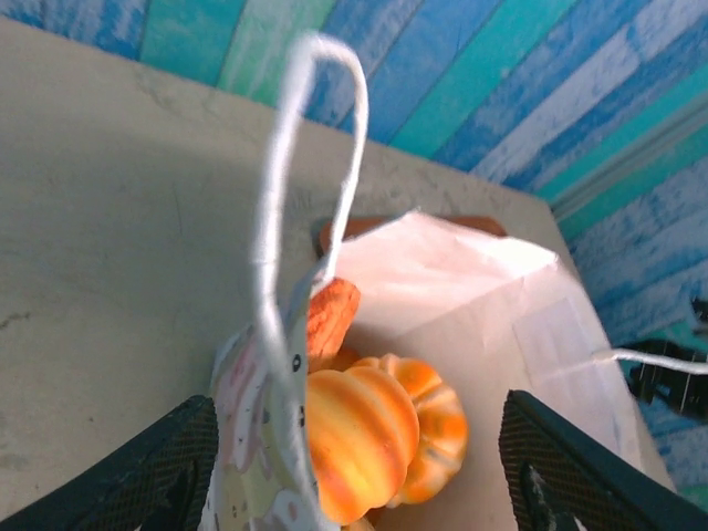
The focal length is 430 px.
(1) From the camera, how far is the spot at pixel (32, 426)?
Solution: 0.296m
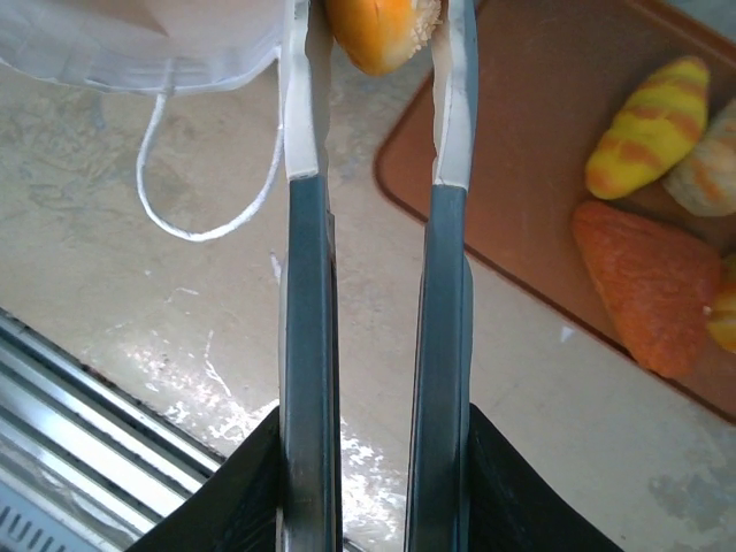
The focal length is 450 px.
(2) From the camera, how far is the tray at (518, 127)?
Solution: 0.375m
